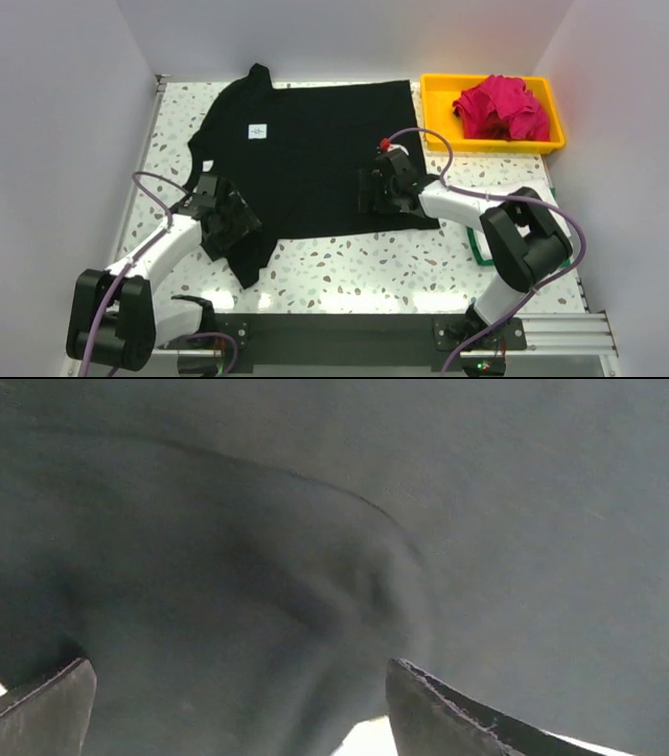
Please say distance from gripper finger tip until the rumpled sleeve cloth at pixel (x=230, y=698). Measure in inches. Roughly is fine. Number only. -> 1
